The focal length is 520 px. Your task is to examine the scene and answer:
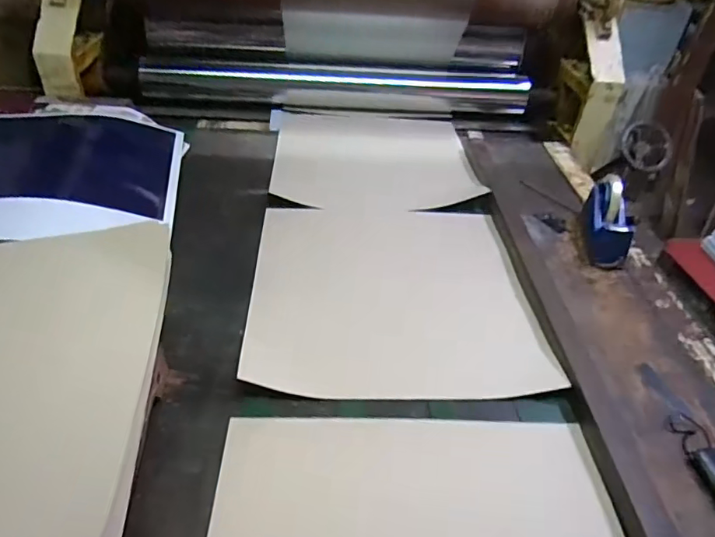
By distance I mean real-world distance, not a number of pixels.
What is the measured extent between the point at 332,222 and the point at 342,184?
13.3cm

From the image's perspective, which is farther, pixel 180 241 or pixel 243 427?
pixel 180 241

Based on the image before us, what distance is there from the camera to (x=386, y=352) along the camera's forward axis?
0.804m

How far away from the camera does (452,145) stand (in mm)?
1288

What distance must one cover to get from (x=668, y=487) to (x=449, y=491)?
25.8cm

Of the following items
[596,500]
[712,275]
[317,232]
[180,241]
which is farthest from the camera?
[712,275]

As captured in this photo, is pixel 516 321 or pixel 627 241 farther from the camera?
pixel 627 241

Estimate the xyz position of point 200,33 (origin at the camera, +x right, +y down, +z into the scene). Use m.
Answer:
(-0.404, -0.605, 1.349)

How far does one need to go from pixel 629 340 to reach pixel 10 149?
1176mm

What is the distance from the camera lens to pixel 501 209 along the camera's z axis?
3.328 ft

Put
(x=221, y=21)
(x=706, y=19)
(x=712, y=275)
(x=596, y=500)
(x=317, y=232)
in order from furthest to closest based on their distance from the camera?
1. (x=712, y=275)
2. (x=706, y=19)
3. (x=221, y=21)
4. (x=317, y=232)
5. (x=596, y=500)

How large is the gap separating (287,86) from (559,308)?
992 millimetres

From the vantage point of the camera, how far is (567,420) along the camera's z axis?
675 mm

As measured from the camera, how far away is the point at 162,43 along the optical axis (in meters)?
1.302

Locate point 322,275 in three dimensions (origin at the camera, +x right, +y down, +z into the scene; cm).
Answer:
(-6.1, 1.2, 91.6)

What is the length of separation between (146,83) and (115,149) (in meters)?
0.295

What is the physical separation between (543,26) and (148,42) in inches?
38.63

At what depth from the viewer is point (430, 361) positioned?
782mm

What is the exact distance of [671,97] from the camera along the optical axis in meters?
2.159

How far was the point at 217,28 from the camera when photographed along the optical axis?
1368mm

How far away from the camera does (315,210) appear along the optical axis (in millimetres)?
1066

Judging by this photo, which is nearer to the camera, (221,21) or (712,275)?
(221,21)

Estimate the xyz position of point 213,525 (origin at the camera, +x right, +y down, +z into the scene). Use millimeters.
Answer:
(-155, 277, 565)
